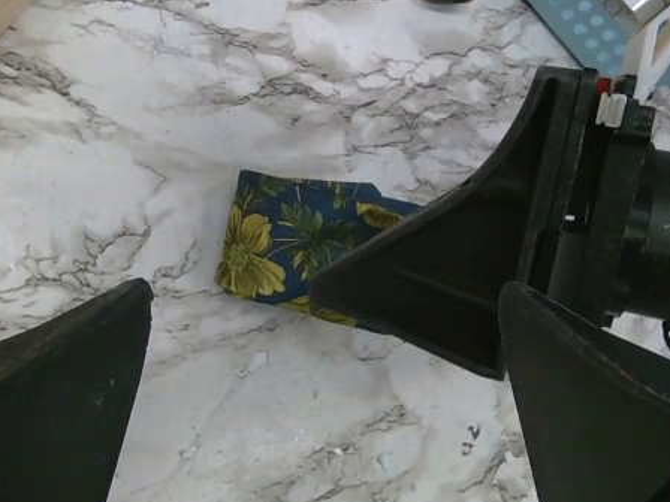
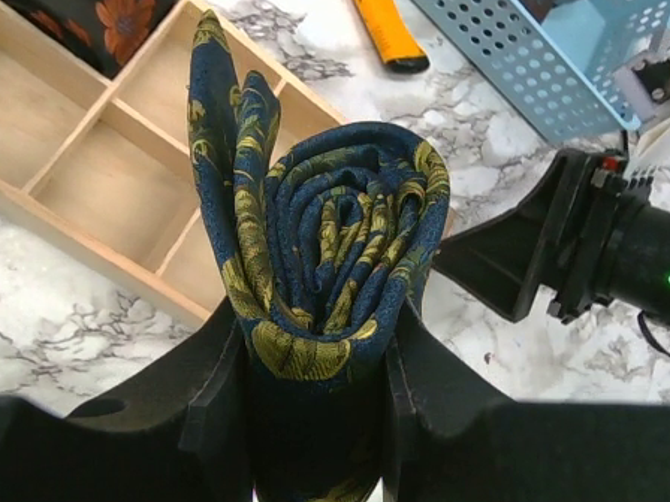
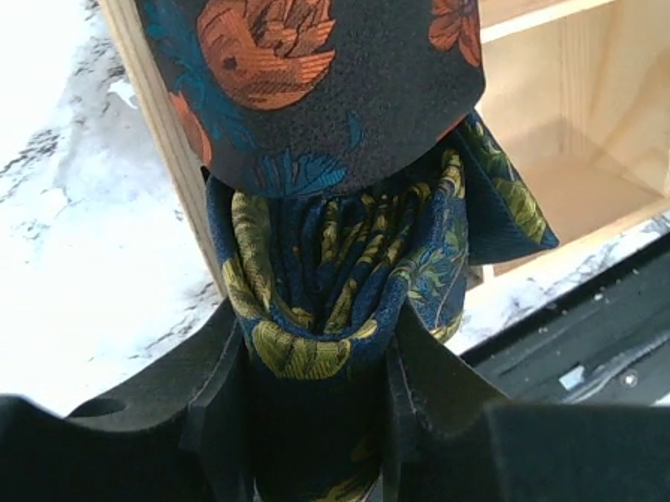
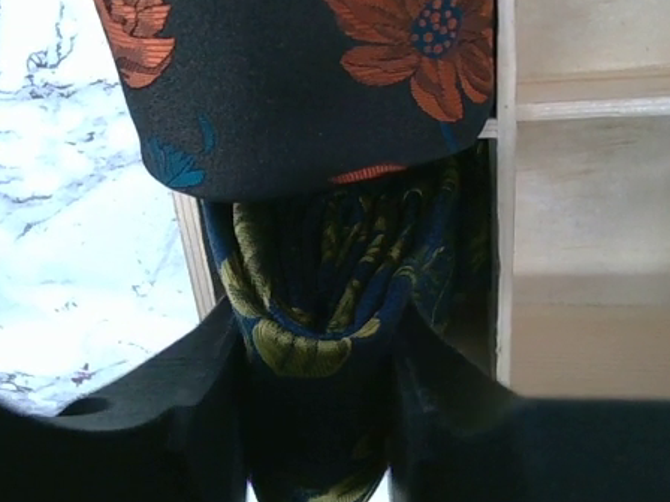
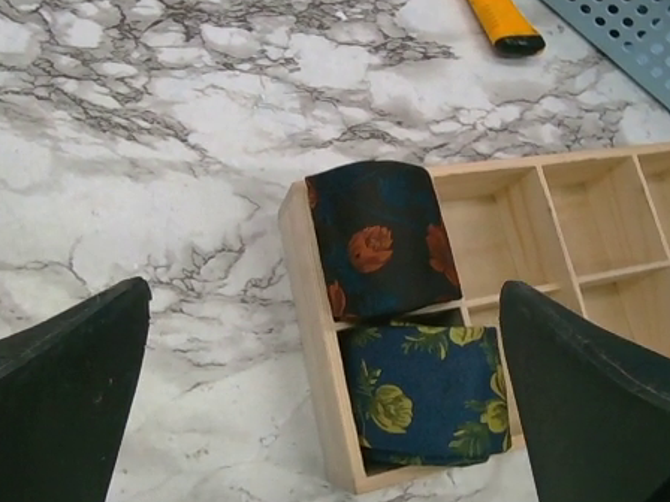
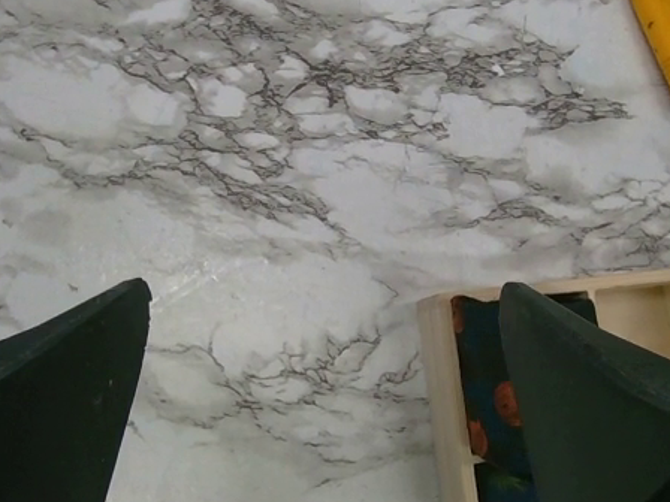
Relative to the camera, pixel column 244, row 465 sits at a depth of 324mm.
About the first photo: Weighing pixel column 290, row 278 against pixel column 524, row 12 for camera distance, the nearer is pixel column 290, row 278.
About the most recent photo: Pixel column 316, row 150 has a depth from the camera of 353mm.
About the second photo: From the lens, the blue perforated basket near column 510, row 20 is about 452mm away.
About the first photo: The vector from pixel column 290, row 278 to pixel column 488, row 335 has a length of 126mm.
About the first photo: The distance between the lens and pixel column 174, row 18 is 309mm.
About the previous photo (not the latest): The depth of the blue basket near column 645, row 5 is 405mm.
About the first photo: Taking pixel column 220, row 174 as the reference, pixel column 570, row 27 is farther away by 120mm.
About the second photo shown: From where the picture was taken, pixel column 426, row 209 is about 122mm away.
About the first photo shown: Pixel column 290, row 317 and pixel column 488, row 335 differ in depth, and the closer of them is pixel column 488, row 335.
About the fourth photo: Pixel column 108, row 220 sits 216mm from the camera.
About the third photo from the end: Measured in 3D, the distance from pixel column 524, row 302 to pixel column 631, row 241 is 39mm.
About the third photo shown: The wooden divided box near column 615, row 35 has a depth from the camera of 192mm.
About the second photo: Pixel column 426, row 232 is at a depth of 119mm.
